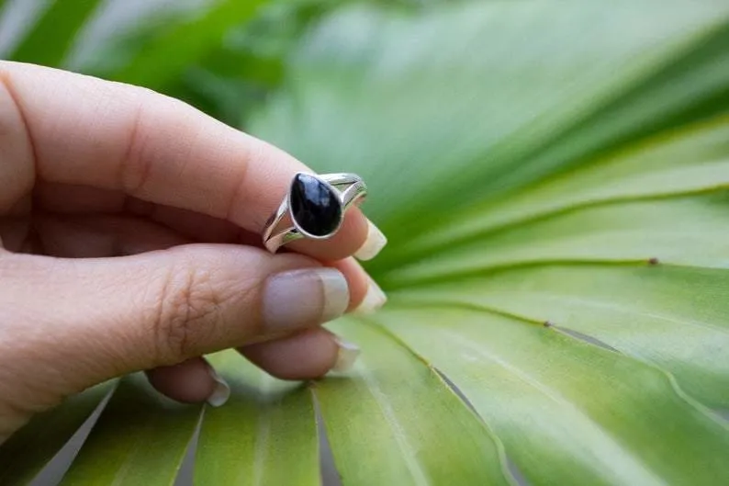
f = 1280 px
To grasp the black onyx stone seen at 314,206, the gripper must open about 0.8 cm.
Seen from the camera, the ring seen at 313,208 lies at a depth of 22.1 cm.
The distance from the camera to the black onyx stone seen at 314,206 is 22.1 cm.
